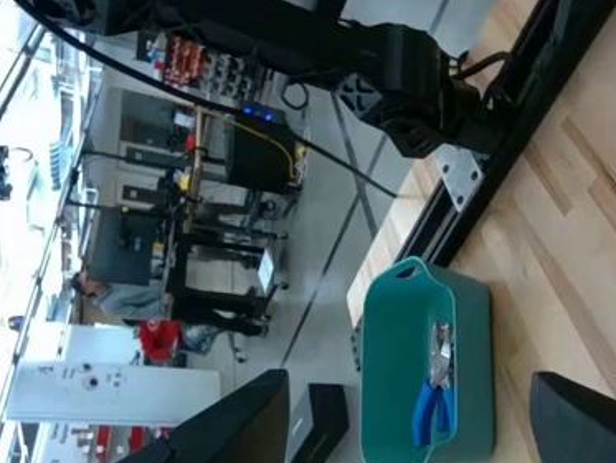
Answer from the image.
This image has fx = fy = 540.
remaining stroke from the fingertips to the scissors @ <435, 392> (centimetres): 37
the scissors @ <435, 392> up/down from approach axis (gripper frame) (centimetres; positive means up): -21
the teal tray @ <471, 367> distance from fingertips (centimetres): 39
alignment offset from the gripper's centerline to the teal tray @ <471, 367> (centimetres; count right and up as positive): (9, -17)
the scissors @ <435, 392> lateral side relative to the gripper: right
